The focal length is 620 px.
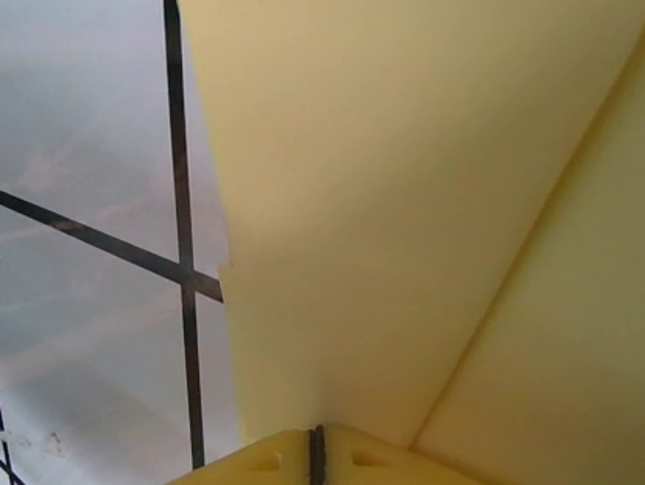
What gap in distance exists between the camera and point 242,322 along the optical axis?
3.79 inches

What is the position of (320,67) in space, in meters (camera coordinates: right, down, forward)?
(0.000, -0.021, 0.074)

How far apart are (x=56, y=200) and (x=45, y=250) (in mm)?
16

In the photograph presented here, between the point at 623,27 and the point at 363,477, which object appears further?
the point at 363,477

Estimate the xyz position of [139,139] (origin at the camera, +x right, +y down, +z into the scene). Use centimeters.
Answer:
(-3.2, -1.8, 10.6)

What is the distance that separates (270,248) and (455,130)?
3.4cm

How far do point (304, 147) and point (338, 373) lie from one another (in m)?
0.031

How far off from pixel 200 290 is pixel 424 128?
0.178ft

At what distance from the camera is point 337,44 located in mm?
72

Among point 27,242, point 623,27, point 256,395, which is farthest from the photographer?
point 27,242

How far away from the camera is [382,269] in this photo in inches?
3.02

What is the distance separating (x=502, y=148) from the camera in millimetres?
63

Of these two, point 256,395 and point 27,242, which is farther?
point 27,242

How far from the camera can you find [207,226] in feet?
0.329

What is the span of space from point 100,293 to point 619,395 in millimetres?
102

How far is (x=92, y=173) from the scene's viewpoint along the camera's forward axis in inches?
4.68

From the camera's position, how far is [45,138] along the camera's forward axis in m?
0.127

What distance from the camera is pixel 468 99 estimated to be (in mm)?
63

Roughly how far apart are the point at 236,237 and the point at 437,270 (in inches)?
1.34

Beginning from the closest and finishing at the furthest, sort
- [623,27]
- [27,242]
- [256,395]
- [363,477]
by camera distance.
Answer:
1. [623,27]
2. [363,477]
3. [256,395]
4. [27,242]

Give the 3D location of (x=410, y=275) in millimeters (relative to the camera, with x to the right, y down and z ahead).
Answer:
(11, 4, 75)

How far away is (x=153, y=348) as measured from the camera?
0.398 ft

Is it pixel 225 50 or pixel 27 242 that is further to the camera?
pixel 27 242
